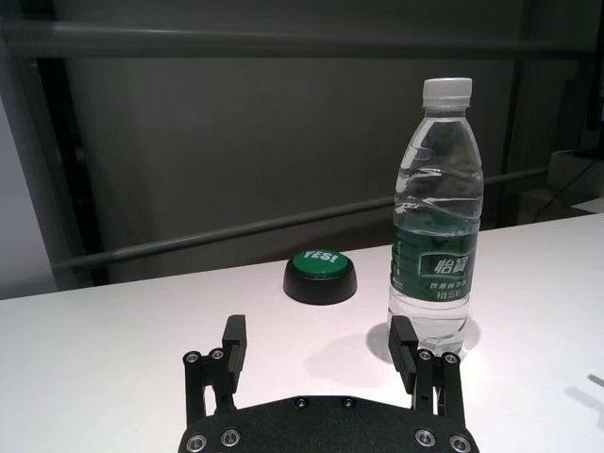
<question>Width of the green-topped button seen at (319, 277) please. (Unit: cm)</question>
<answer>7.9</answer>
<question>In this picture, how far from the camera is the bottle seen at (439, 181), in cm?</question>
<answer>26.7</answer>
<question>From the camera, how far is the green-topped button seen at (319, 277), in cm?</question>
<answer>39.3</answer>
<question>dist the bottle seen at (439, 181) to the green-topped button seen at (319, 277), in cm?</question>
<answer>17.3</answer>
